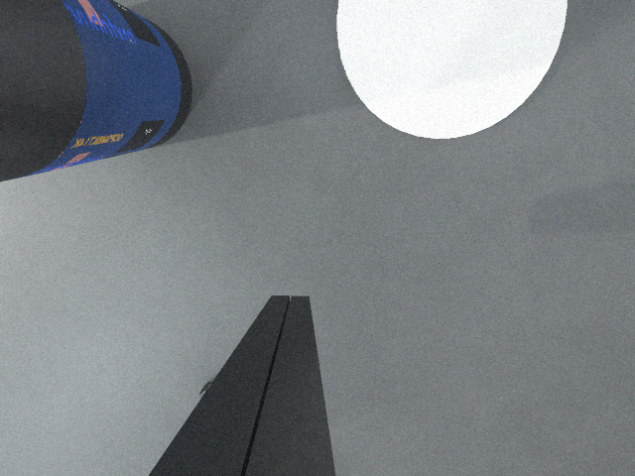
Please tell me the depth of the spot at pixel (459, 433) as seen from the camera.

About 22.6 centimeters.

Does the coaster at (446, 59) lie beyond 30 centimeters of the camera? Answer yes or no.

No.

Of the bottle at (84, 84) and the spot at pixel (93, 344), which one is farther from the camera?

The spot at pixel (93, 344).

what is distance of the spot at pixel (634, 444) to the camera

About 22.9 centimeters.

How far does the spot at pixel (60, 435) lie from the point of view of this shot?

About 22.4 centimeters.

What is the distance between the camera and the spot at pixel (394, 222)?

About 18.6 centimeters.

